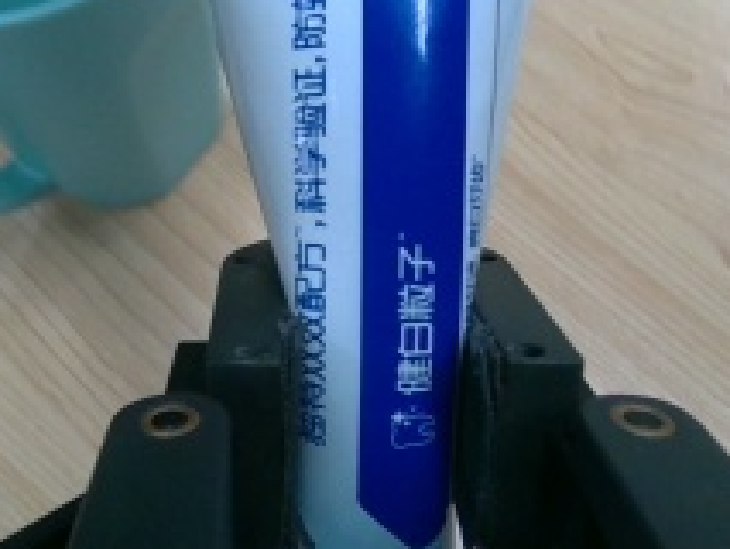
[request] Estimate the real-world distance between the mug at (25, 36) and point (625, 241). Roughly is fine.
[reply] Around 186 millimeters
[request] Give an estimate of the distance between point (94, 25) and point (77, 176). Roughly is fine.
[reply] Around 70 millimeters
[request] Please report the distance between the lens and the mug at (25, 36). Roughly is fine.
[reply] Around 157 millimeters
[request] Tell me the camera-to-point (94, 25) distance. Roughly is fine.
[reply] Around 164 millimeters
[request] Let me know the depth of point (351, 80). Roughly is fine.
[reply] Around 71 millimeters
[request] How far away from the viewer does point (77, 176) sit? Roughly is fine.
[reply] Around 223 millimeters
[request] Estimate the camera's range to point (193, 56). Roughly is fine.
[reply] Around 208 millimeters
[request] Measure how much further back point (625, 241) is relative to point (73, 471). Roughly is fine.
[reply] Around 32 millimeters
